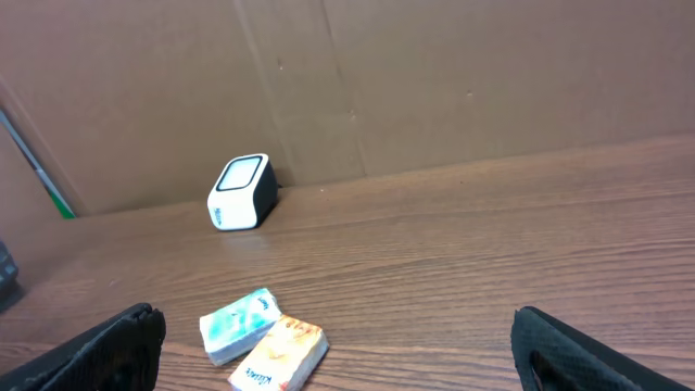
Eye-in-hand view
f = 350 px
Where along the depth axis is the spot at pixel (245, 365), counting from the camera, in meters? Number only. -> 0.296
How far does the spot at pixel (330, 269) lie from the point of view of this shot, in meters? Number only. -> 0.429
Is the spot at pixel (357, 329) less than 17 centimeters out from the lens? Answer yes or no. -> no
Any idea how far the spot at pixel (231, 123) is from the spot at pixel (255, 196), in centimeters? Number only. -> 19.0
